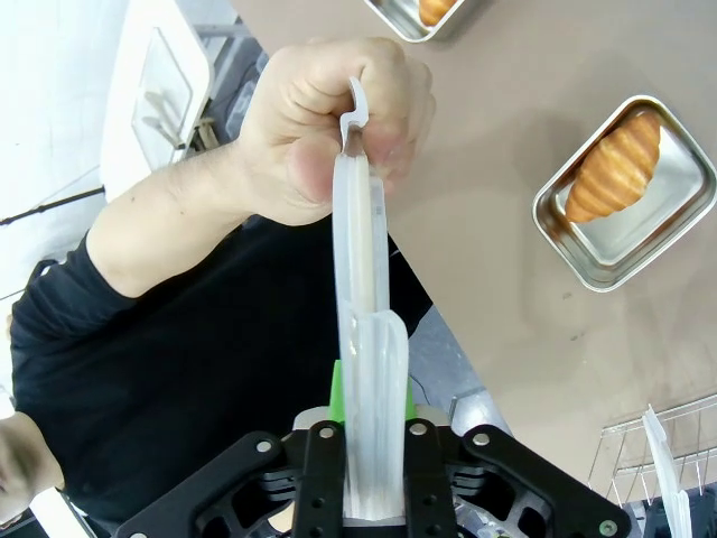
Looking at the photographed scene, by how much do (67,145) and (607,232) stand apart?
7.301 ft

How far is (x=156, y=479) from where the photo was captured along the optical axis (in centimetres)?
40.7

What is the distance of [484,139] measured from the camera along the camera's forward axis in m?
0.45

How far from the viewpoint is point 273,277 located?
594mm

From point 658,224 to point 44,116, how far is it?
84.46 inches

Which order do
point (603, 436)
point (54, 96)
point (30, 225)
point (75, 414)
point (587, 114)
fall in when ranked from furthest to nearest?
point (30, 225), point (54, 96), point (603, 436), point (75, 414), point (587, 114)

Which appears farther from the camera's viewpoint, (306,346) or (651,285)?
(306,346)

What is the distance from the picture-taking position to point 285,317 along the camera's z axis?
1.902 ft

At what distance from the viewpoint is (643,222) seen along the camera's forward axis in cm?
35.6

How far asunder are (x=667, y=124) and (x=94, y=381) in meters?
0.70

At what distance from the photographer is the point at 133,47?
965 mm

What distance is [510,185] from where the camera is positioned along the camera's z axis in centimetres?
45.0

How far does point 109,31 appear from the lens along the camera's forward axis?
1.28 meters

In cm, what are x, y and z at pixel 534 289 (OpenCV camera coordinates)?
(22.1, 2.4, 47.5)

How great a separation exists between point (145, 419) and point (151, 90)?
0.92m

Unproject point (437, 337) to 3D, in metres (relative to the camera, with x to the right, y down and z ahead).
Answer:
(0.354, 0.299, 1.771)

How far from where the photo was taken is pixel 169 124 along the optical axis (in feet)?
3.07

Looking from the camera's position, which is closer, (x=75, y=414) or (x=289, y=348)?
(x=75, y=414)

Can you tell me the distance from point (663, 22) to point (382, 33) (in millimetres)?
353

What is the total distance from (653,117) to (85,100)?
208.5cm

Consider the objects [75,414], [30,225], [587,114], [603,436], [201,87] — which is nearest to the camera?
[587,114]

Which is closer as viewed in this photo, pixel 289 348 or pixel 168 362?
pixel 168 362

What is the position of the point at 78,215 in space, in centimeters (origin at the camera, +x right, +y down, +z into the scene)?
(-177.1, -35.0, 213.6)
